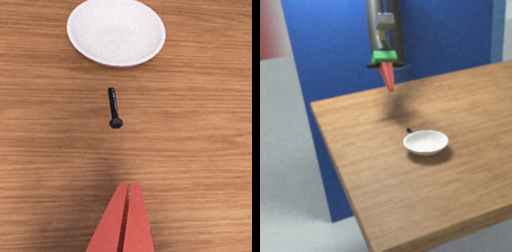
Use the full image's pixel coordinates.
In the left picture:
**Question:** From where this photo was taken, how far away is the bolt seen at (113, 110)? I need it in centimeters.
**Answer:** 24.7cm

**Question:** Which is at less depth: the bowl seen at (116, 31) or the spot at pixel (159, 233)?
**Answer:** the spot at pixel (159, 233)

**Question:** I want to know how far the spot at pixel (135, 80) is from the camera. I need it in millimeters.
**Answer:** 274mm

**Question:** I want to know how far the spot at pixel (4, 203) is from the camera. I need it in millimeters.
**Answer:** 212mm

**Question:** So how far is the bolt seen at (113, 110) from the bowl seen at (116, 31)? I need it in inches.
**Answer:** 3.7in

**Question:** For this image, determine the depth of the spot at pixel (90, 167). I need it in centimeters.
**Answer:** 22.9cm

